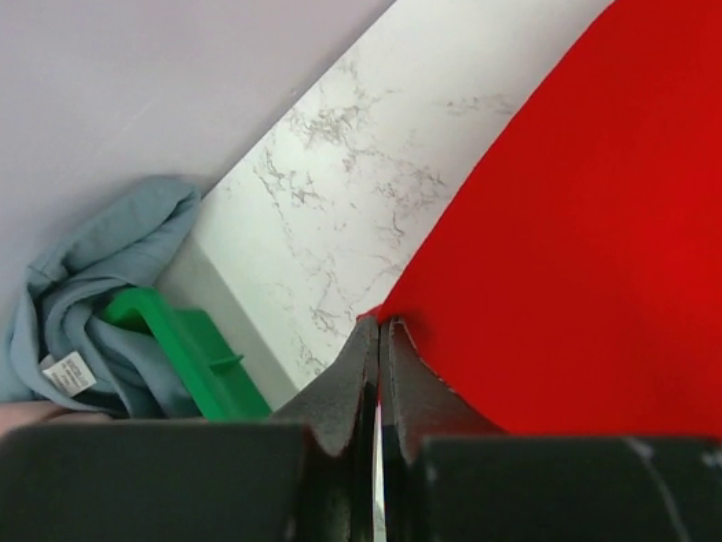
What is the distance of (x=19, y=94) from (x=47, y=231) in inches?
4.04

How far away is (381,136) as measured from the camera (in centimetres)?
31.8

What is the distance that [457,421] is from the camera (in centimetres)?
7.9

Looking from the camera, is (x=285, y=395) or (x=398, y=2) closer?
(x=398, y=2)

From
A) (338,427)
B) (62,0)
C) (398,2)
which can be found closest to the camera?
(338,427)

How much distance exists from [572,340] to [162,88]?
0.225 metres

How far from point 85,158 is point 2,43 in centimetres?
8.0

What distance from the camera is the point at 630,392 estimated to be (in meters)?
0.206

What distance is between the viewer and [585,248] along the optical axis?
214 millimetres

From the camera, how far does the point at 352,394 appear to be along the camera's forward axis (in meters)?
0.092

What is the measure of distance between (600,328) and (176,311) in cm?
24.6

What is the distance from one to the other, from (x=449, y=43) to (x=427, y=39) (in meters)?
0.014

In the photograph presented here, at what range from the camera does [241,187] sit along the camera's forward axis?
355 mm

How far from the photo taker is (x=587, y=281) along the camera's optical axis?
0.697 ft

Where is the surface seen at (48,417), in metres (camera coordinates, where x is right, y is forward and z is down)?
(-0.176, 0.311, 0.082)

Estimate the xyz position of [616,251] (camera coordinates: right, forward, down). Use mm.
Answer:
(103, 212, -8)

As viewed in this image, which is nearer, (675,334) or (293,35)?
(675,334)

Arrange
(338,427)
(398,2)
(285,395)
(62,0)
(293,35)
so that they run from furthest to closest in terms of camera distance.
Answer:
(285,395), (398,2), (293,35), (62,0), (338,427)

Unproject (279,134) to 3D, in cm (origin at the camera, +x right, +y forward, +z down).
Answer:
(-5.1, 34.4, -8.7)

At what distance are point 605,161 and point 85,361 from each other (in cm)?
28.4

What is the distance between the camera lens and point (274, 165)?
346 mm

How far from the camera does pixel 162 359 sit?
312 millimetres

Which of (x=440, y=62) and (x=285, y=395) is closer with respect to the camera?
(x=440, y=62)
